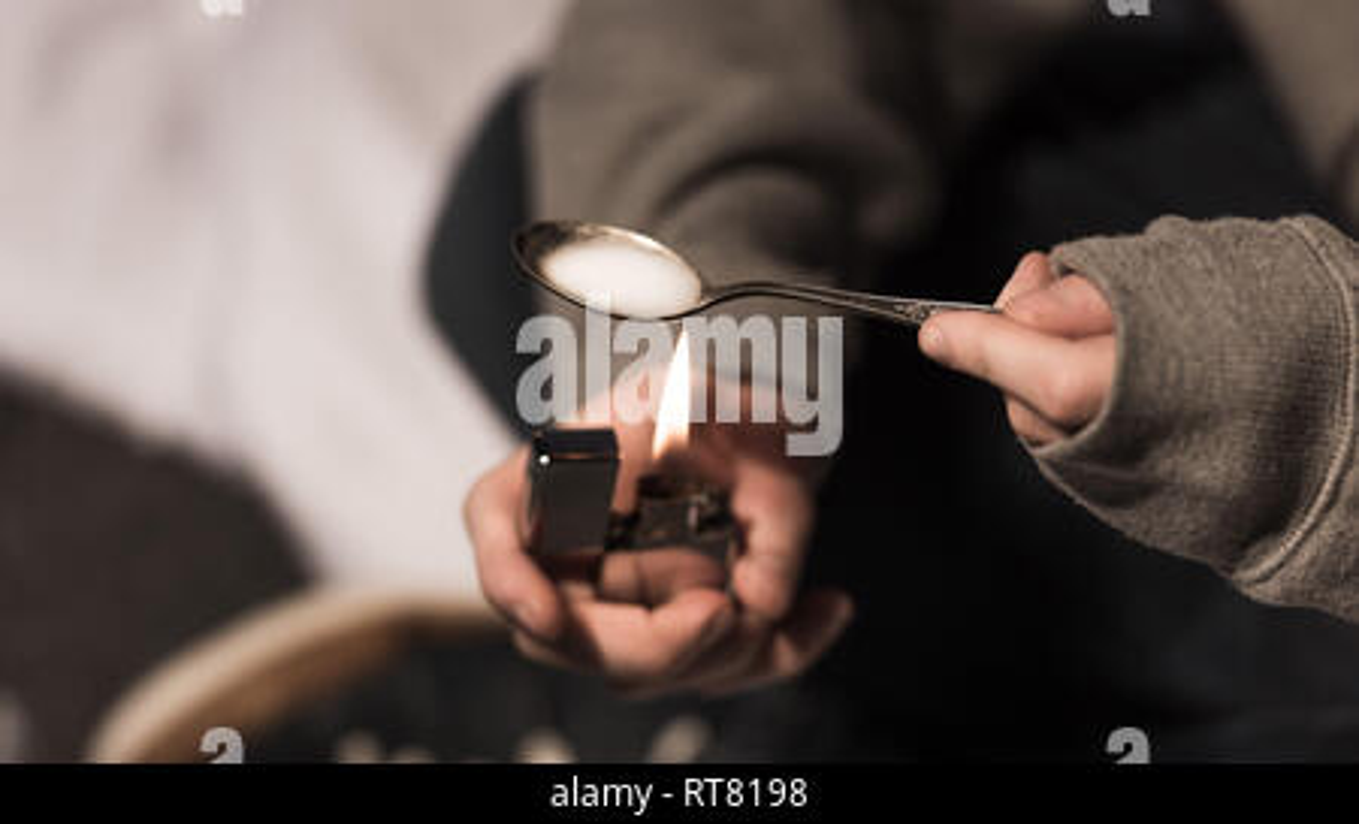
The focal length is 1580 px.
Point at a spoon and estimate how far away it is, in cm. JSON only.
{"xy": [665, 276], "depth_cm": 44.0}
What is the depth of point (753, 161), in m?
0.534
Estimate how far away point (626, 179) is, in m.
0.537
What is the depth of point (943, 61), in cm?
60.2
